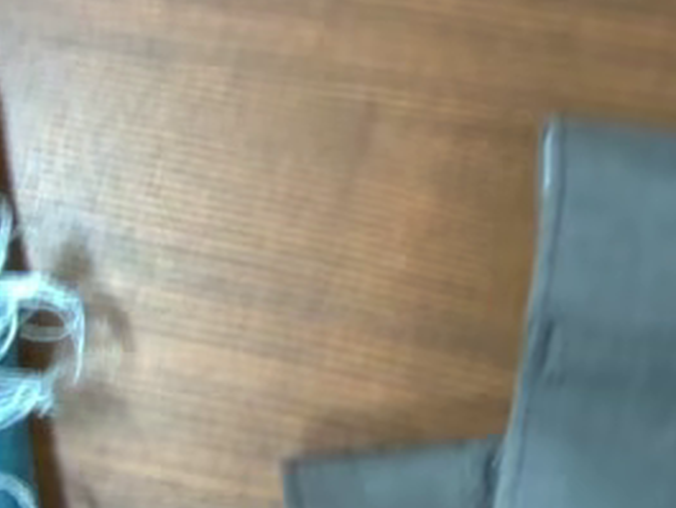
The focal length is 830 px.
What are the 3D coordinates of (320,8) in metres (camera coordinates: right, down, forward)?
(-0.004, -0.058, 0.200)

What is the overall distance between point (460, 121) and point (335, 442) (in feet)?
0.263

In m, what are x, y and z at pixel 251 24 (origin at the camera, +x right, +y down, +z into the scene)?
(-0.020, -0.054, 0.200)

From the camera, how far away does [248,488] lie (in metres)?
0.187

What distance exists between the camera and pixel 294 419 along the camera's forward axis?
0.188m

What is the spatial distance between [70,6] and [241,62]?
0.139 feet

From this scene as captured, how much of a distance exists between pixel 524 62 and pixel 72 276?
4.59 inches

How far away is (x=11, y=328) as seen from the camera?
0.567ft

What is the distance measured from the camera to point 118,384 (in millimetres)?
191

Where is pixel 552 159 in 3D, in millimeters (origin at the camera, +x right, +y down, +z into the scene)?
(51, -22, 194)

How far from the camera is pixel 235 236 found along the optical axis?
194 millimetres

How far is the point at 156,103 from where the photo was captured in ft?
0.652

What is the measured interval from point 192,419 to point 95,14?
0.098 m

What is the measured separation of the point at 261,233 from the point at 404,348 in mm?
42

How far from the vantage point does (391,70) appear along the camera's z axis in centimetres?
19.8

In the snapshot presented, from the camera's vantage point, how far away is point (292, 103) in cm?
19.8

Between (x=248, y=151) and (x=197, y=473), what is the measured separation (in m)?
0.074

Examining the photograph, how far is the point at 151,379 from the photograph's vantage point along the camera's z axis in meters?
0.191
